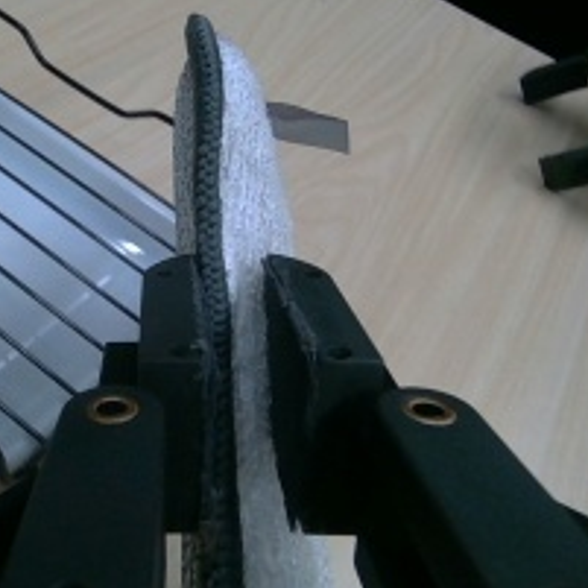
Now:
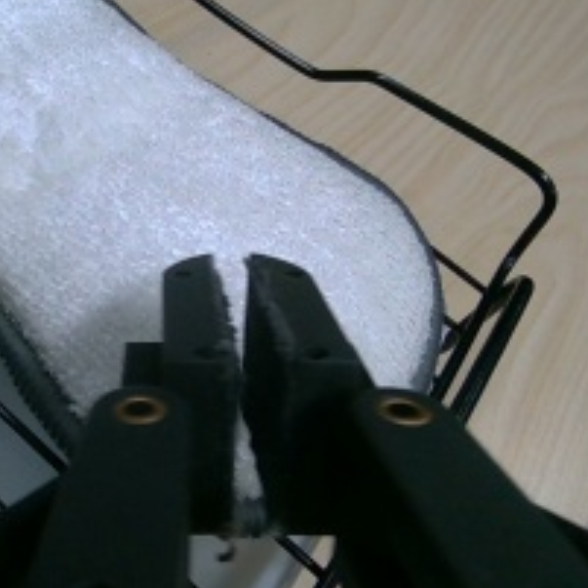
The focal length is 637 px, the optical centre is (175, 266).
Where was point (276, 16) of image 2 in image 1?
[134, 72]
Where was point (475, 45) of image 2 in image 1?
[294, 86]
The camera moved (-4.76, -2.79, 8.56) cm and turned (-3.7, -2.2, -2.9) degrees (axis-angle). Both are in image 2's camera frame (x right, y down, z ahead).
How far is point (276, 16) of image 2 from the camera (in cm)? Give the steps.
Same point in image 1: (134, 72)
Lens distortion: small
Corrected for the turn = (134, 72) rotated by (3.7, 2.2, 2.9) degrees = (169, 25)
Parallax in x = 169 - 276 = -107 px
Pixels from centre = 169 - 175 = -6 px
Depth = (focal length * move right - pixels from centre * move ahead) / parallax = (637 * (-4.76) - (-6) * 8.56) / (-107) = (-3032.12 - (-51.36)) / (-107) = -2980.76 / (-107) = 27.9 cm
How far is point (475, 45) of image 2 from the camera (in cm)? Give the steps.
Same point in image 1: (294, 86)
Lens distortion: small
Corrected for the turn = (294, 86) rotated by (3.7, 2.2, 2.9) degrees = (333, 46)
Parallax in x = 333 - 475 = -142 px
Pixels from centre = 333 - 175 = 158 px
Depth = (focal length * move right - pixels from centre * move ahead) / parallax = (637 * (-4.76) - 158 * 8.56) / (-142) = (-3032.12 - 1352.48) / (-142) = -4384.6 / (-142) = 30.9 cm
